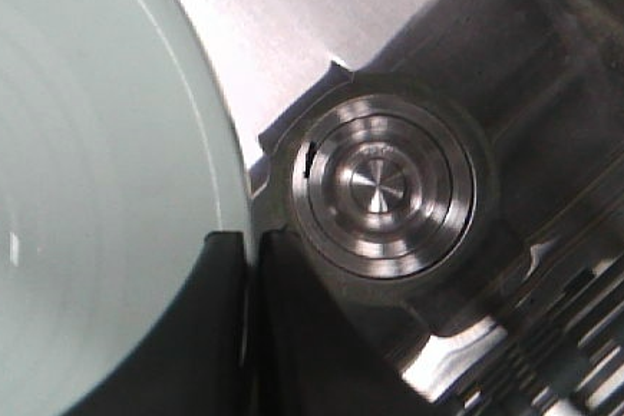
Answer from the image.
1. in camera coordinates (x right, y down, z forward), what is the position of the drain? use cm.
(7.9, 4.0, 42.6)
